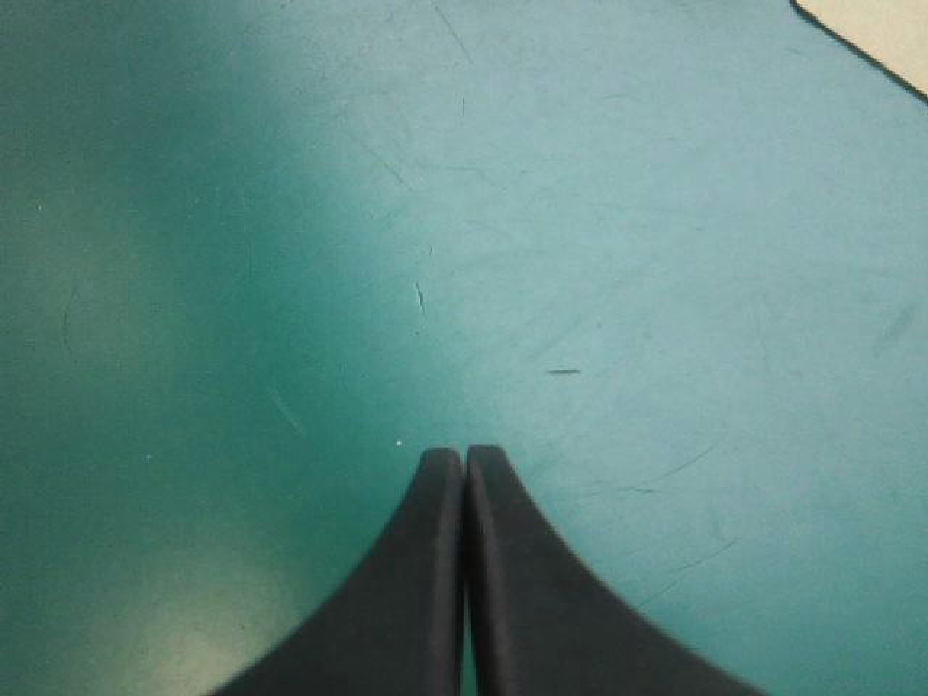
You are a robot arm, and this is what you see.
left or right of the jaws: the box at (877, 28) right
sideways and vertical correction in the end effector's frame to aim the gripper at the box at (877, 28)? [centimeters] 13.9 centimeters right, 7.5 centimeters up
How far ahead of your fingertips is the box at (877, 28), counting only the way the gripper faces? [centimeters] approximately 15.7 centimeters
